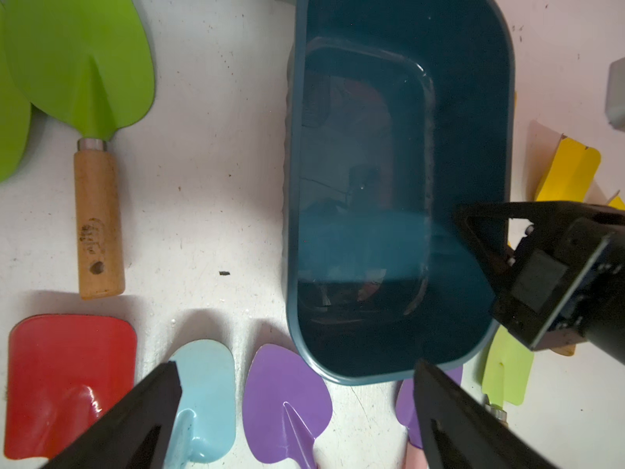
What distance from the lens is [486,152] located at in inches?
8.31

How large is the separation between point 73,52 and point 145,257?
0.124 m

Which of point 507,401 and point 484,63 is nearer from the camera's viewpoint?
point 484,63

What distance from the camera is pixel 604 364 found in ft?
1.227

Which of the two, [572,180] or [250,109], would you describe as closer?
[250,109]

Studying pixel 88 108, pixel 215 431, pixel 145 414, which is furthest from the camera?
pixel 215 431

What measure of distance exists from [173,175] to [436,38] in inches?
8.86

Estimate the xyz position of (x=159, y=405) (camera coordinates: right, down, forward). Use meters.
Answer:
(-0.049, 0.051, 0.081)

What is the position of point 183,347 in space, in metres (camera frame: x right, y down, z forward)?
(-0.088, 0.072, 0.173)

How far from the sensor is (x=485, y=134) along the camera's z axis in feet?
0.697

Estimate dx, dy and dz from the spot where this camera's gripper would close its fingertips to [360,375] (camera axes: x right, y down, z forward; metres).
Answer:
(0.037, 0.034, 0.074)

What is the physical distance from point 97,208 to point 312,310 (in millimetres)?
161

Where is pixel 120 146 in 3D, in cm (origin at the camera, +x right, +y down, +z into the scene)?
(-12.7, -5.5, 16.4)

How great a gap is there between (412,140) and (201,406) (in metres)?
0.266

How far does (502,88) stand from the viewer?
202mm

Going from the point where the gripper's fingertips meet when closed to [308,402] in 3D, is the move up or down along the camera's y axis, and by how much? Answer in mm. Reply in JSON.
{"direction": "down", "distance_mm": 80}

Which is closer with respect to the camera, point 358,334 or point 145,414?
point 145,414

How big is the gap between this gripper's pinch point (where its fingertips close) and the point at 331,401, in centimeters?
15.3

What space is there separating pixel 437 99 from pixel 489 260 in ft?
0.464

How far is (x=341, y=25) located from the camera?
0.657ft

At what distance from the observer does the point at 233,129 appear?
18.9 cm

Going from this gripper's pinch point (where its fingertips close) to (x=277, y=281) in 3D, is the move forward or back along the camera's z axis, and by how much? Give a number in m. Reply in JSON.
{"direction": "forward", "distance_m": 0.112}

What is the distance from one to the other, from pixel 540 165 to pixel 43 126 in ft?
1.483

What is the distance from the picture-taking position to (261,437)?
0.206 m

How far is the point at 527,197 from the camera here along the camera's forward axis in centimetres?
30.9

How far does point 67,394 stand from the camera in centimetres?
15.3

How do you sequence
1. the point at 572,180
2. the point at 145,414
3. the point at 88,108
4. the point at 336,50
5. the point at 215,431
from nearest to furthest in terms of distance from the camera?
the point at 145,414 < the point at 88,108 < the point at 215,431 < the point at 336,50 < the point at 572,180
